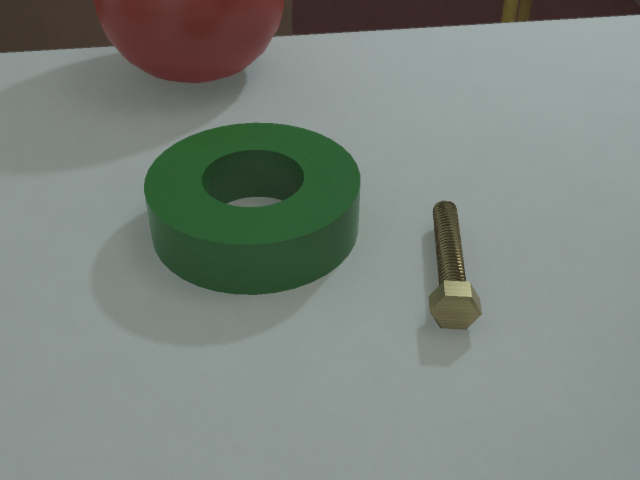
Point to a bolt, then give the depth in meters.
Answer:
(453, 288), 0.207 meters

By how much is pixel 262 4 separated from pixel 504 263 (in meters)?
0.14

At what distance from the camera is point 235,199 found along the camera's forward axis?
260mm

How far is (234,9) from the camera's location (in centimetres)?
28.6

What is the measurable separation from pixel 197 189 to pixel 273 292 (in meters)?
0.04

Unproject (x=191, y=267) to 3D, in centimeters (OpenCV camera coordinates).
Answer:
(-3.8, 0.8, 22.2)

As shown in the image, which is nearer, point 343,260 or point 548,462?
point 548,462

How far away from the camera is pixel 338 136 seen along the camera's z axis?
0.29 meters

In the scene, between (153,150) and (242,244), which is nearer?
(242,244)

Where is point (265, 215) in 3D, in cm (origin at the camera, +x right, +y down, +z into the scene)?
(-1.6, -0.7, 22.2)

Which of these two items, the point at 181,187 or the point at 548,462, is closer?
the point at 548,462

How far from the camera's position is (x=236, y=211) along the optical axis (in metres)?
0.22

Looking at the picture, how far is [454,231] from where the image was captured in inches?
9.13

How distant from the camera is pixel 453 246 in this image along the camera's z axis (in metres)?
0.23

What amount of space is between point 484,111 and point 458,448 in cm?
16.7

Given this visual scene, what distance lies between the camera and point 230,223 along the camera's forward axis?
219 mm

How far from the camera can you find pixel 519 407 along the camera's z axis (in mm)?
191

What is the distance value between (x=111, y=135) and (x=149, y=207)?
0.08 metres
